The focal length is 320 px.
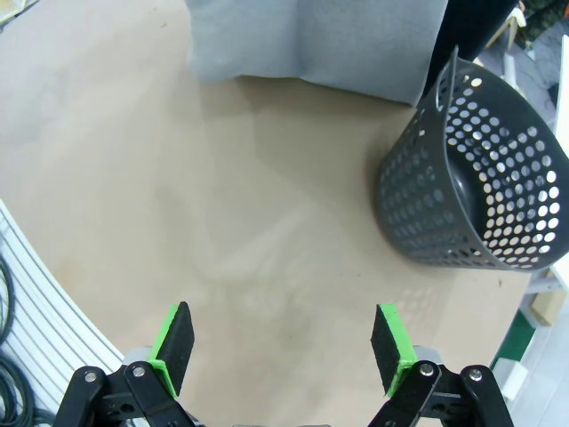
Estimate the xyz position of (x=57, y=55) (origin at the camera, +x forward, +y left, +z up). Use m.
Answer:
(0.430, 0.420, 0.308)

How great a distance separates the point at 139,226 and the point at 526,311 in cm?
166.7

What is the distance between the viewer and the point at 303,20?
34.5 centimetres

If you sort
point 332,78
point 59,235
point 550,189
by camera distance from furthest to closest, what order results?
point 332,78 → point 59,235 → point 550,189

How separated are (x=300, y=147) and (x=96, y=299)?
1.165 feet

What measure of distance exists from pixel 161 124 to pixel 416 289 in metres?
0.447

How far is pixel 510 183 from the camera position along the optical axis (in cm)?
39.4

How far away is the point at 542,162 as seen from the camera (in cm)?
33.4

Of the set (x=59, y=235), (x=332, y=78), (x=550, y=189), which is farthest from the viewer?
(x=332, y=78)

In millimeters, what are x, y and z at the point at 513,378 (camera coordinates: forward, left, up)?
(1058, -1019, -694)

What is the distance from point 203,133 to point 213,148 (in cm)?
2.8

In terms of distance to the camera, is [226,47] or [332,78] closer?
[226,47]

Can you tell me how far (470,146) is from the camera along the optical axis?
434 millimetres

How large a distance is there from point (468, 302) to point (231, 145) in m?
0.445

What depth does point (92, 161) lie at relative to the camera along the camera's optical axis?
1.327 ft

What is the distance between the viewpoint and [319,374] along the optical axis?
39.8cm

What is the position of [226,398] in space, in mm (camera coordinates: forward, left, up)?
(371, 76, -227)

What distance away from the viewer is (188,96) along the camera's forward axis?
0.450 metres

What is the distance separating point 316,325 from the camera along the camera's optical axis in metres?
0.411

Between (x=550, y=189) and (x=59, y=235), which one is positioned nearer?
(x=550, y=189)

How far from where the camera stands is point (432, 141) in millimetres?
270

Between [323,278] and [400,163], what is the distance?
0.593ft
